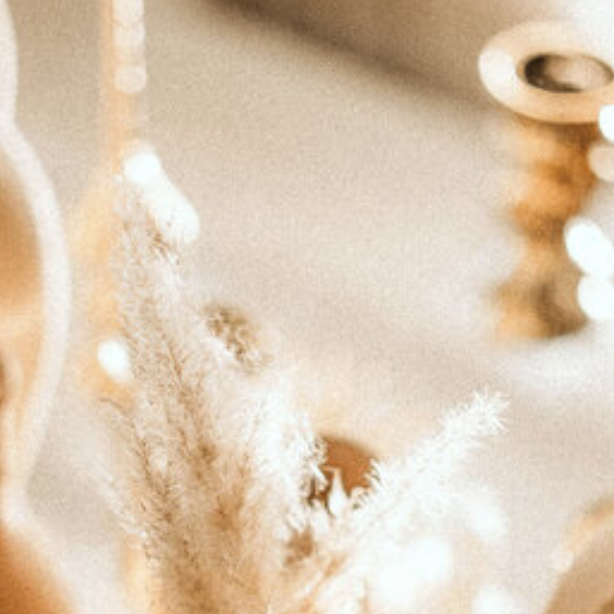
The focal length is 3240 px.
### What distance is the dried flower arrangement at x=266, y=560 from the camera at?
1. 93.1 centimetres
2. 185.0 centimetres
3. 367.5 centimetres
1.

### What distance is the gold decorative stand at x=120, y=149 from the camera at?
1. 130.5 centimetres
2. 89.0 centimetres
1.

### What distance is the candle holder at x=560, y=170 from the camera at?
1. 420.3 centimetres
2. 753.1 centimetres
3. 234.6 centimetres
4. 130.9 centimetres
4.

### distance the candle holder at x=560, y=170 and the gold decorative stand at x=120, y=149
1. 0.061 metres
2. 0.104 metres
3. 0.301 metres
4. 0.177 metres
4.

